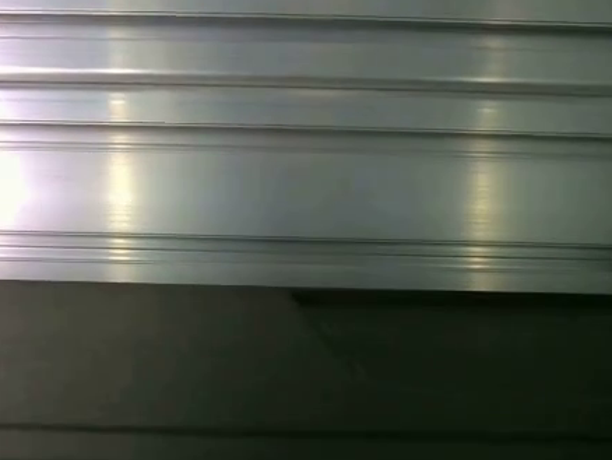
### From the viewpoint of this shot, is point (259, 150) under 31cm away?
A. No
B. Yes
B

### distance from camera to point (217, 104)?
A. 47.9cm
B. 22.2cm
B

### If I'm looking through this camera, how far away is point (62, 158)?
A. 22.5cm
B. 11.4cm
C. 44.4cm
A

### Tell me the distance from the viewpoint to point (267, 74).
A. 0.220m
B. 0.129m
A

